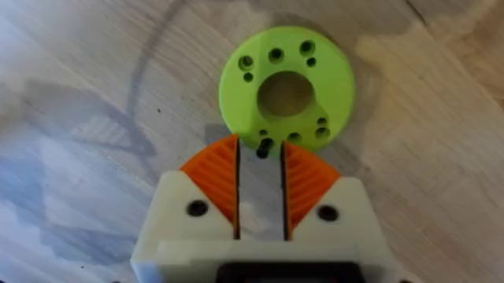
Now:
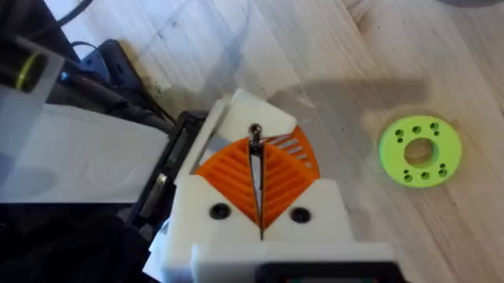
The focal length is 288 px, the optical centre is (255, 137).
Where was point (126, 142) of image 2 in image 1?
out of view
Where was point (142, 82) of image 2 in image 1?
out of view
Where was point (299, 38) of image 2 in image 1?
out of view
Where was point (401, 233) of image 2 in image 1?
hidden
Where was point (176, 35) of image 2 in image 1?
out of view
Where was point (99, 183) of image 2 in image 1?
out of view
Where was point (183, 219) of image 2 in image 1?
on the gripper
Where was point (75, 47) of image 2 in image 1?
out of view
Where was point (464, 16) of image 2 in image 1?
out of view
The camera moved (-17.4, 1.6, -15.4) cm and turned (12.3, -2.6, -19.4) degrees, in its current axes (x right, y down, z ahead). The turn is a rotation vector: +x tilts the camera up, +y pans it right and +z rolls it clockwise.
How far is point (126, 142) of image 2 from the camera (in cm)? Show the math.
Same point in image 1: out of view, so can't triangulate
Depth ≈ 19.0 cm
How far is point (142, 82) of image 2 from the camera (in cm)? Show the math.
Same point in image 1: out of view, so can't triangulate
Depth ≈ 42.1 cm
